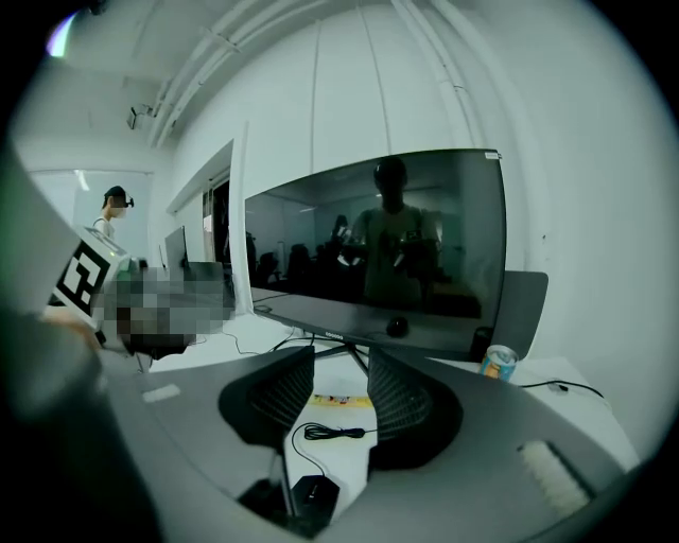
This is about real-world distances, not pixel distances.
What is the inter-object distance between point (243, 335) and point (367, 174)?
2.094 ft

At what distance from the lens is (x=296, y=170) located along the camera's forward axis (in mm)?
581

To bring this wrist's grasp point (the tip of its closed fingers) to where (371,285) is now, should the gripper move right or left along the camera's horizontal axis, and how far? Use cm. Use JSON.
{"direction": "right", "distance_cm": 6.1}

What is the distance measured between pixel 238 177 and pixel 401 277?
0.95 m

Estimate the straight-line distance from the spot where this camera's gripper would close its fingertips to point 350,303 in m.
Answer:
0.21

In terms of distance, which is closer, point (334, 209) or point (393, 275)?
point (393, 275)

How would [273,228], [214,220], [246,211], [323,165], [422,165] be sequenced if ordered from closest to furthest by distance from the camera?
[422,165], [273,228], [246,211], [323,165], [214,220]

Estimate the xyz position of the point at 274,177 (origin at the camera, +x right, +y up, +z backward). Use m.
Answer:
(-0.307, 0.410, -0.633)

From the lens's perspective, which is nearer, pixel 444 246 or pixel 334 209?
pixel 444 246

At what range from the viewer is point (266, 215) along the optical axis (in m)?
0.39

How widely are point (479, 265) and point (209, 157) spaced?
1.60m

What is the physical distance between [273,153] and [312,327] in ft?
2.52

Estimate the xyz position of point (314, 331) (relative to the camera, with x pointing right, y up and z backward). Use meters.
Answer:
(-0.068, -0.153, -0.372)

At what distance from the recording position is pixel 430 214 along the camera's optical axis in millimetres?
225

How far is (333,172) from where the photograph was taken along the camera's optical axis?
28.5cm

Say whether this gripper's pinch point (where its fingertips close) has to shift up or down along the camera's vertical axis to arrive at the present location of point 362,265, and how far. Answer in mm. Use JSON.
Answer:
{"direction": "up", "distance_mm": 58}

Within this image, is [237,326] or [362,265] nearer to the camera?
[362,265]

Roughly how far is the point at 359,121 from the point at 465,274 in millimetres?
596

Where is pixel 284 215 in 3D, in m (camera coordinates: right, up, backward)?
(-0.136, 0.125, -0.356)

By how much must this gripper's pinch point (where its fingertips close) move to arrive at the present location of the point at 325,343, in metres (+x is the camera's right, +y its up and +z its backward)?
(-0.046, -0.178, -0.362)

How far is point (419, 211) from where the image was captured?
0.760 ft

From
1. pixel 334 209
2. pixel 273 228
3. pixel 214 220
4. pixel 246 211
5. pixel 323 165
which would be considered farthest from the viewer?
pixel 214 220

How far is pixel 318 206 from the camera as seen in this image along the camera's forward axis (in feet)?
1.02

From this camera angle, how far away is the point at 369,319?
0.30 metres

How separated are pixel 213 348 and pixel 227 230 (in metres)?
1.37

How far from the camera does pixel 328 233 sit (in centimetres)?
31.2

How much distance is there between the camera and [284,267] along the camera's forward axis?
1.254 ft
